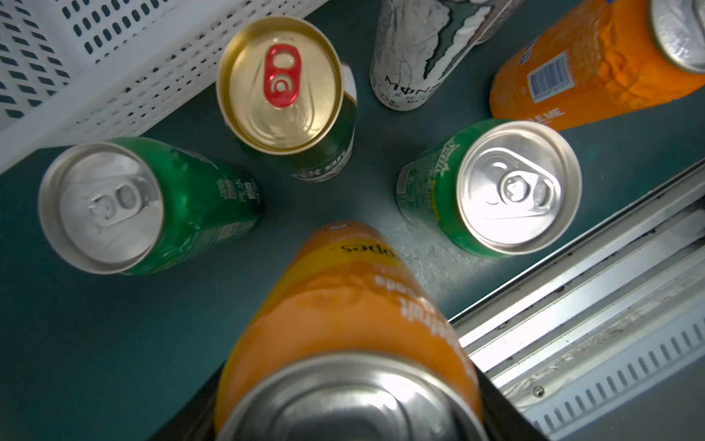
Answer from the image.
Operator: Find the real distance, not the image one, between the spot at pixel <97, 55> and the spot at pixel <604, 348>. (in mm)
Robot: 510 millimetres
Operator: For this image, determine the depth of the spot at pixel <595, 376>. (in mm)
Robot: 228 millimetres
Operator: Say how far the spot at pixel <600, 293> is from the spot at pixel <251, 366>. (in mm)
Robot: 308 millimetres
